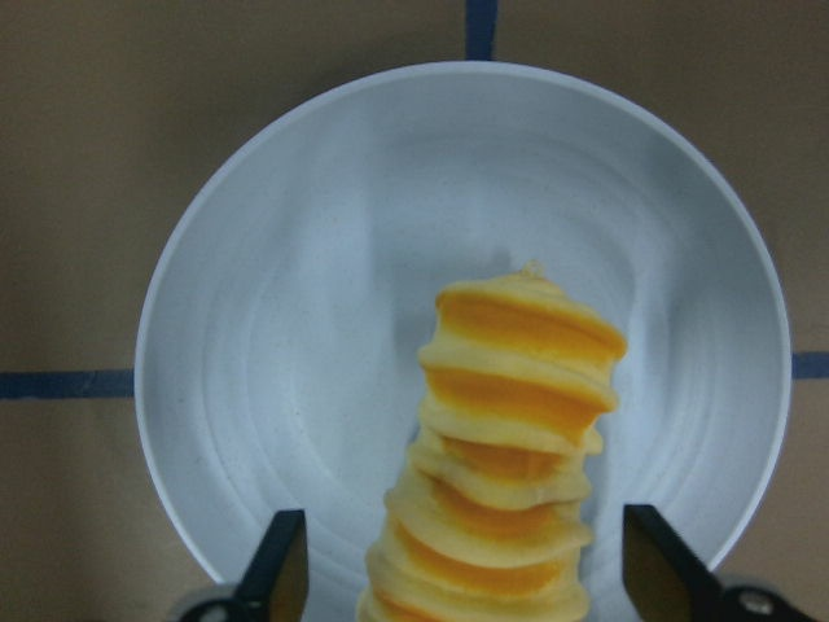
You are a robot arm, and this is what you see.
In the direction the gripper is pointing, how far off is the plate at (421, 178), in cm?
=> 4.6
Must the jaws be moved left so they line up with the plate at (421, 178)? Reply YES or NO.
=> YES
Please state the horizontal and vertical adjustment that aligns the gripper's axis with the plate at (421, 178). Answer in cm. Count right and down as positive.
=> (-1.0, -9.6)
